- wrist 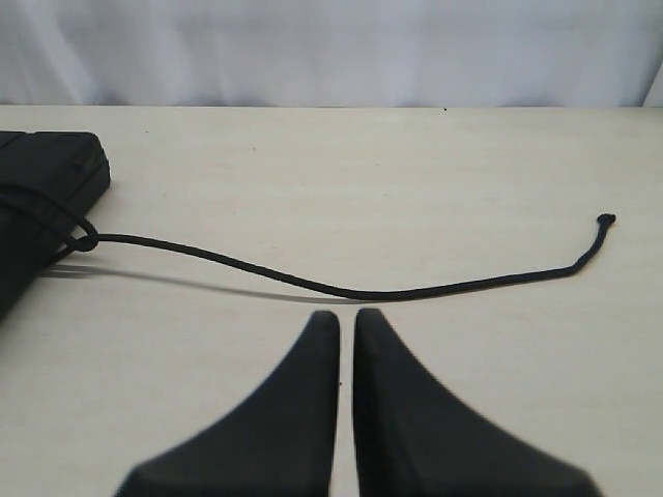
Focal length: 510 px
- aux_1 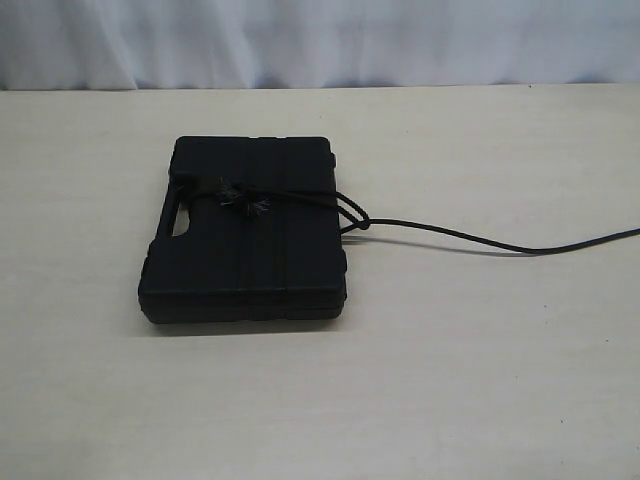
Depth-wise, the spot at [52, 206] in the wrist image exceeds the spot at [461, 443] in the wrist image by 0.36 m.
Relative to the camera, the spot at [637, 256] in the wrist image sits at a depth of 0.45 m.
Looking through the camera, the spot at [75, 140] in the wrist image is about 0.50 m away.
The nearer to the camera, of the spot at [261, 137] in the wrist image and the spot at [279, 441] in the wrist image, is the spot at [279, 441] in the wrist image.
